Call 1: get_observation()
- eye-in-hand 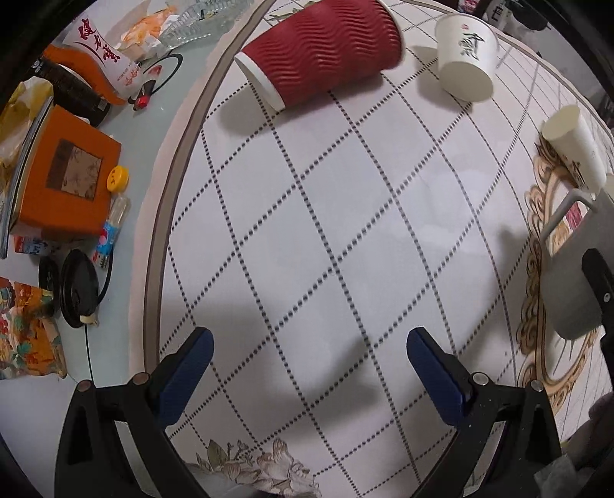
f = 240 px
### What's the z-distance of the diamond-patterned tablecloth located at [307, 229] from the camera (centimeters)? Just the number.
15.8

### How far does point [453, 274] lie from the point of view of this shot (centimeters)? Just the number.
14.5

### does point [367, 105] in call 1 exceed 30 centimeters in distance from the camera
no

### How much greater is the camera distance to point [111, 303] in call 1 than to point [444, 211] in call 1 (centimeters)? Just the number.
3.1

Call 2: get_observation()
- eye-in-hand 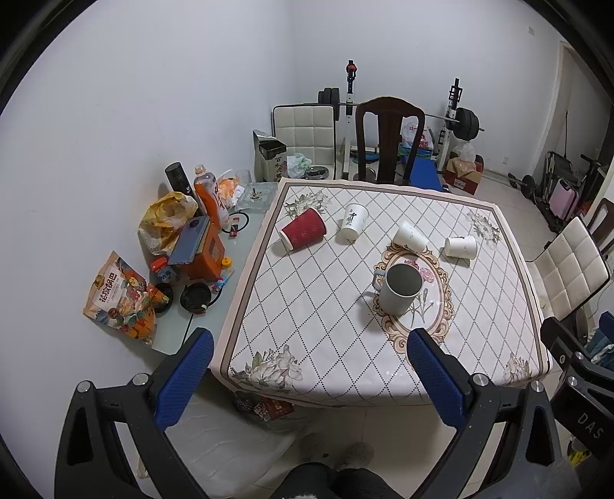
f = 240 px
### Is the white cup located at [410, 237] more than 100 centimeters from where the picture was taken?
no

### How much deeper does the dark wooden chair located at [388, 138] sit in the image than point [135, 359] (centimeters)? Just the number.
72.8

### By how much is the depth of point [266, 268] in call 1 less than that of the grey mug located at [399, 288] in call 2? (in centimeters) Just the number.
33.2

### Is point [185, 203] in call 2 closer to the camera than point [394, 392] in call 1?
no

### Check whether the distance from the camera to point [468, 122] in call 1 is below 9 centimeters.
no

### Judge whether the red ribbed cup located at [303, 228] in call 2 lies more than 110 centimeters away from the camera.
no

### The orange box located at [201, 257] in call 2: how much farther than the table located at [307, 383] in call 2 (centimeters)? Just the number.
9.1

